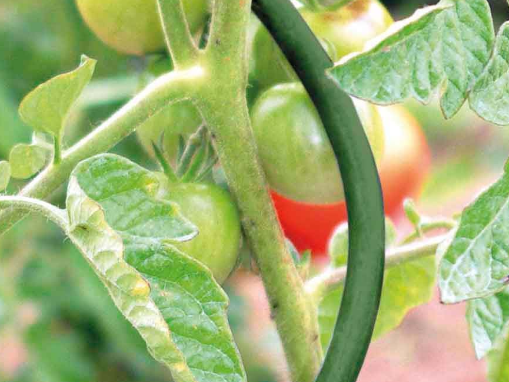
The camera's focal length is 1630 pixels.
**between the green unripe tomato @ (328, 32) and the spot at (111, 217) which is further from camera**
The green unripe tomato @ (328, 32), by depth.

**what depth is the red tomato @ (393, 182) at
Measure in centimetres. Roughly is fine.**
44 cm from the camera.

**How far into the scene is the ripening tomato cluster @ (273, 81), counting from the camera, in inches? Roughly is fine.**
The camera is 16 in from the ripening tomato cluster @ (273, 81).

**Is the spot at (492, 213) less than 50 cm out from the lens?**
Yes

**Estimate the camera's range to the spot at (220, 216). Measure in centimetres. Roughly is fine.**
About 38 cm.

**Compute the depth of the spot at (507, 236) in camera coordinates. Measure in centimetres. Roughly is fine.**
The depth is 32 cm.

